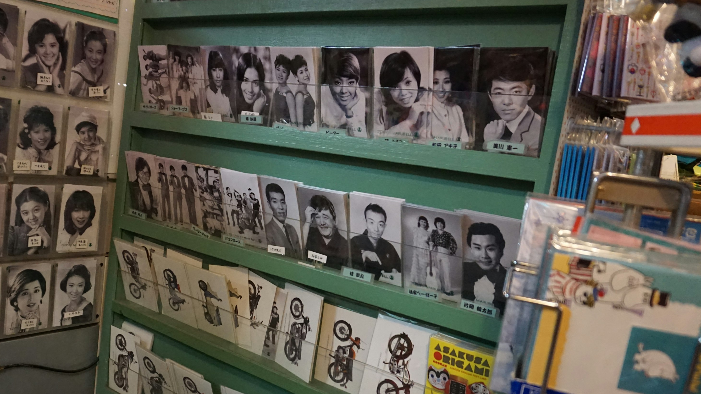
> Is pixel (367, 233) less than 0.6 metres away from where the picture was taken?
nope
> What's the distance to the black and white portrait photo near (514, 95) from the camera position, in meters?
0.764 metres
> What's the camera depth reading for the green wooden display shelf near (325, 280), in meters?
0.930 metres
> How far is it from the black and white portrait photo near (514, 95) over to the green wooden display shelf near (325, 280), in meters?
0.350 metres
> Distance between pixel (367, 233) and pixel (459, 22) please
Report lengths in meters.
0.293 metres
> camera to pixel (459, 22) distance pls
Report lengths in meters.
0.833 metres
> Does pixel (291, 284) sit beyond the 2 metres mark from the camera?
nope
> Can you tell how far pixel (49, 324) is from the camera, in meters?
1.228 metres
